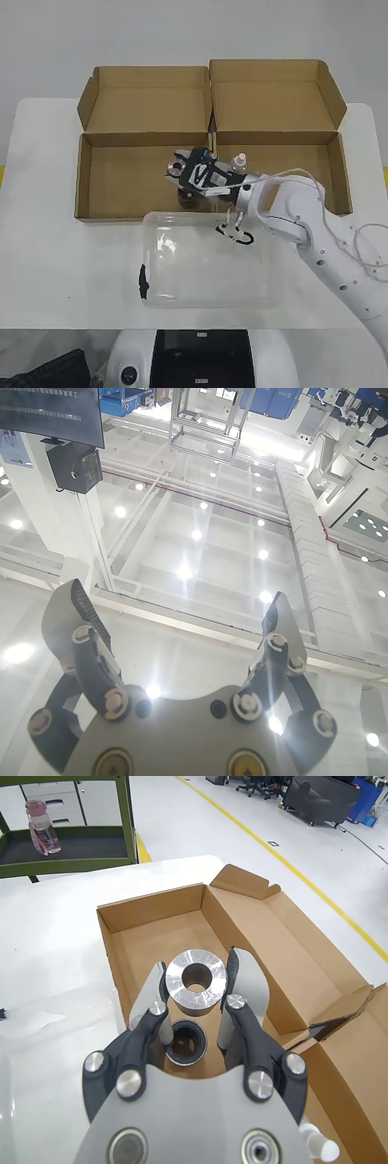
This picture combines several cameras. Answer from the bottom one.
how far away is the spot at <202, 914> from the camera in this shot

approximately 0.392 m

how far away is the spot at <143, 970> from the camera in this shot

approximately 0.320 m

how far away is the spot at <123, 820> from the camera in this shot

approximately 0.621 m

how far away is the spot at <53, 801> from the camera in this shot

approximately 1.206 m

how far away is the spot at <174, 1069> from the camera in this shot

approximately 0.250 m

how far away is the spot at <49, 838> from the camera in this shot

approximately 0.743 m

